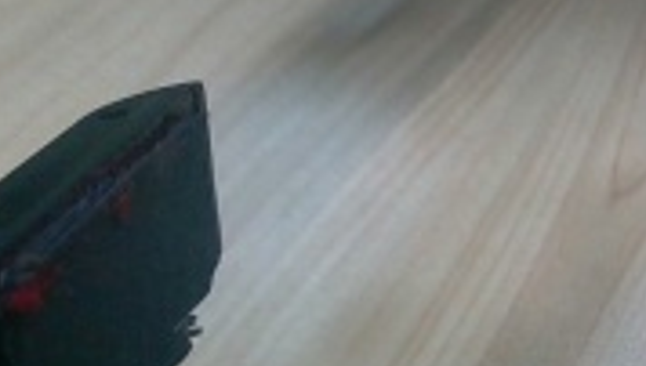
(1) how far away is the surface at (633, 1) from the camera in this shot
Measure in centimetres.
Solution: 24.2cm.
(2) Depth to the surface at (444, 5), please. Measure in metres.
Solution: 0.242m.
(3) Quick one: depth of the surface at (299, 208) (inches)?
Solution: 8.1in.
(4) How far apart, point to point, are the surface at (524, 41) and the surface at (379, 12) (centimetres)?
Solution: 4.6cm.
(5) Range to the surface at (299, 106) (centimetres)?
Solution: 22.3cm.
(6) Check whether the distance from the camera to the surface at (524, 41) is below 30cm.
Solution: Yes.
